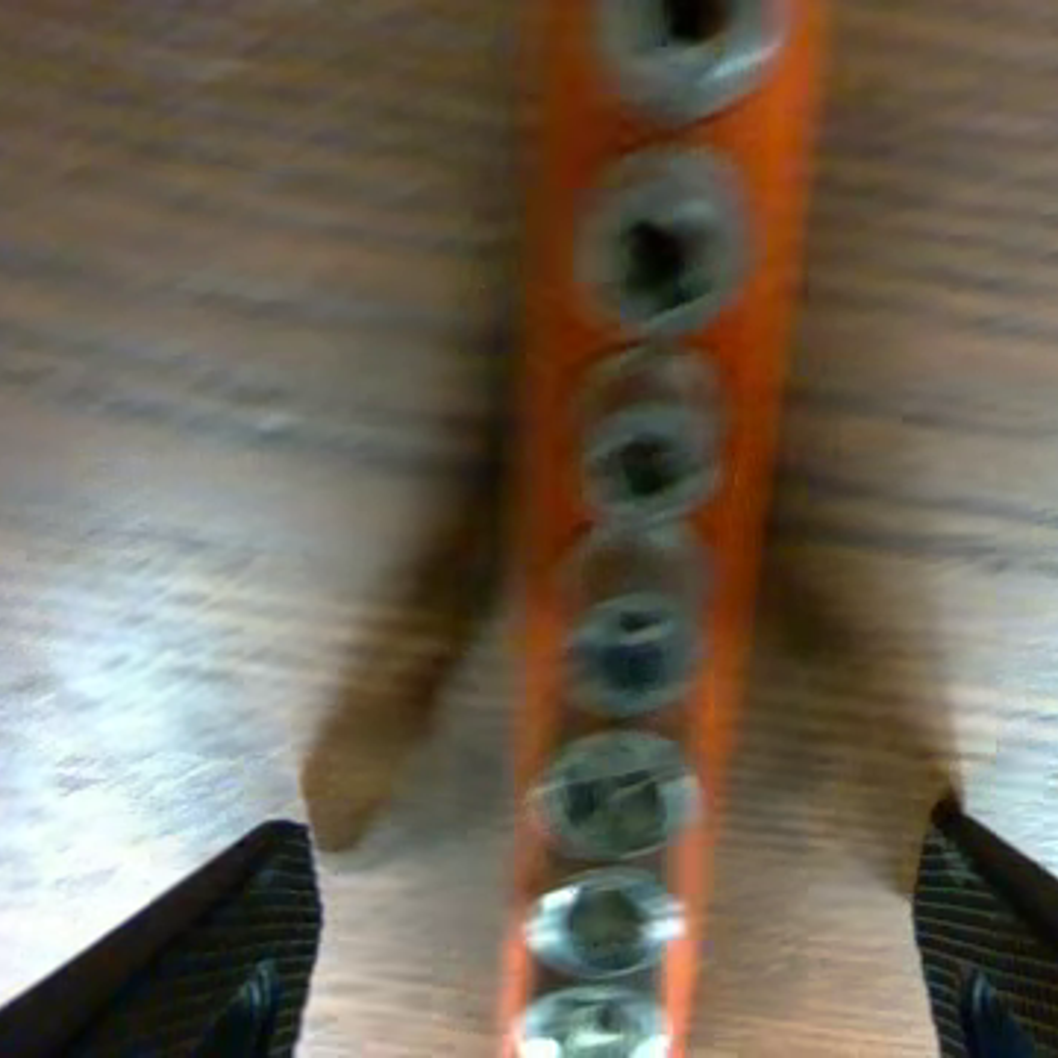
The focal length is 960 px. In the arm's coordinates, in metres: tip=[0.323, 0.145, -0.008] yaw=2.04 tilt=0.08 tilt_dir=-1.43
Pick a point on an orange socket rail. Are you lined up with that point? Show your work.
Orange socket rail: pixel (639, 530)
Where the gripper would land: (615, 852)
Gap right in the image ≈ 0.003 m
Gap up in the image ≈ 0.043 m
Image right, in the arm's axes = (cos(yaw), sin(yaw)) = (cos(2.04), sin(2.04)) = (-0.452, 0.892)
Image up, in the arm's axes = (-sin(yaw), cos(yaw)) = (-0.892, -0.452)
Move = gap right * image right + gap up * image up = 0.003 * (-0.452, 0.892) + 0.043 * (-0.892, -0.452) = (-0.040, -0.017) m
Target = tip + move = (0.323, 0.145) + (-0.040, -0.017) = (0.283, 0.128) m
Distance to move = sqrt((-0.040)^2 + (-0.017)^2) = 0.043 m
Lined up (within 0.02 m)? 0.043 >= 0.02, so no
